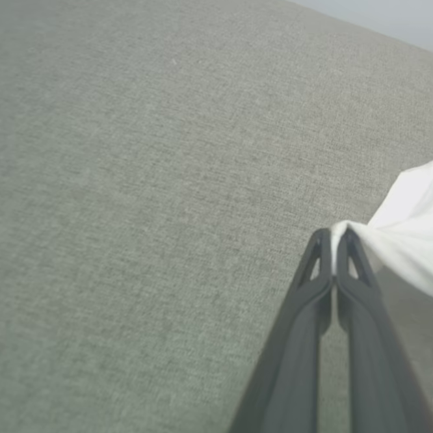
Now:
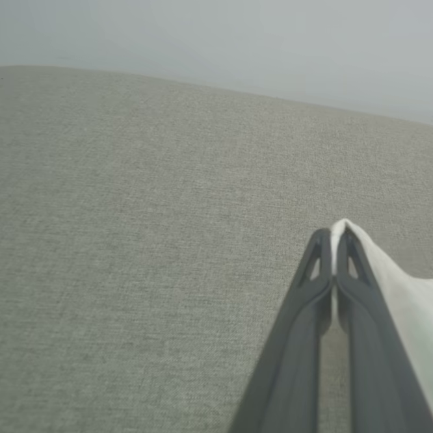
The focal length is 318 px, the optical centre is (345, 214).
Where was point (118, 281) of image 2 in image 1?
[275, 117]
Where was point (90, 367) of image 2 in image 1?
[257, 166]
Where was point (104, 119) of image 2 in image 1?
[250, 13]
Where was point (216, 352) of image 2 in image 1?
[355, 183]
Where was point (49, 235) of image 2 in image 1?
[218, 76]
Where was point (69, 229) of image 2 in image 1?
[233, 76]
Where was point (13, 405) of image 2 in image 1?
[196, 175]
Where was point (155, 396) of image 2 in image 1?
[308, 199]
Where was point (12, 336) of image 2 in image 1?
[194, 132]
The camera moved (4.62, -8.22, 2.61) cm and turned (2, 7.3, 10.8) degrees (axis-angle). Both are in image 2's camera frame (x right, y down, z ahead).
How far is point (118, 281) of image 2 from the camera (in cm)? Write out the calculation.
In image 1: (275, 117)
Lens distortion: too large to triangulate
Depth by eye ≈ 17.6 cm
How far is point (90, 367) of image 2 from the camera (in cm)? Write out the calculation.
In image 1: (257, 166)
Lens distortion: too large to triangulate
Depth by eye ≈ 14.6 cm
